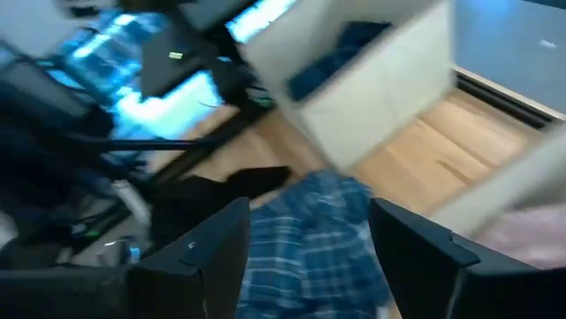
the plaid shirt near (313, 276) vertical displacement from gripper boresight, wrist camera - 237 mm down
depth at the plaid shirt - 401 mm
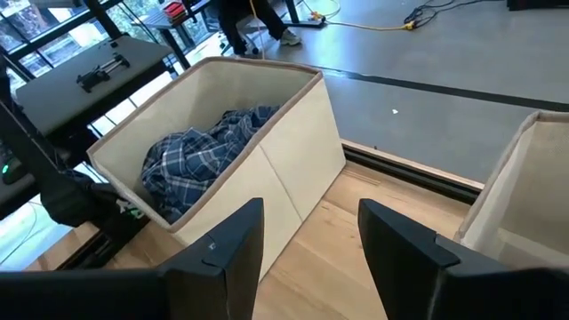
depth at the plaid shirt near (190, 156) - 459 mm
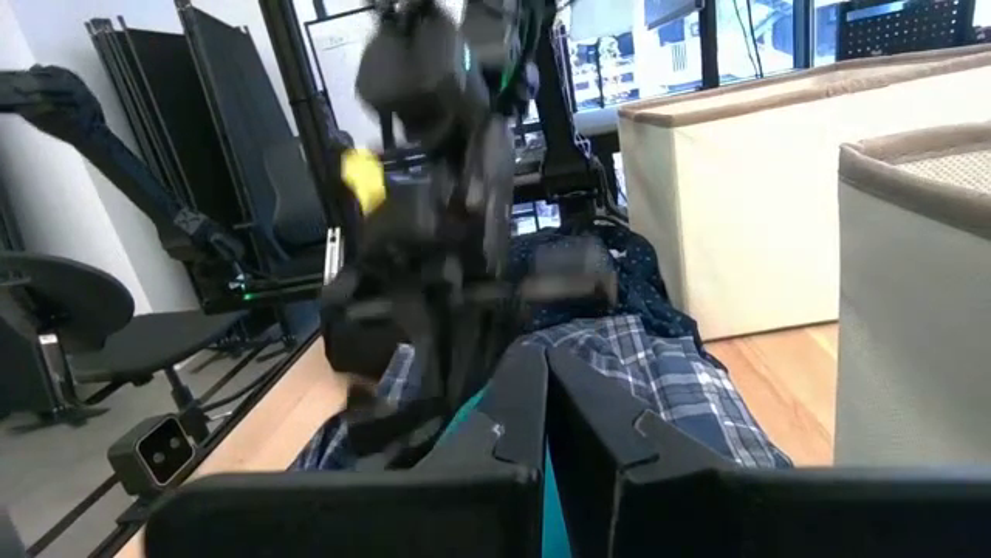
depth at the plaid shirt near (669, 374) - 263 mm
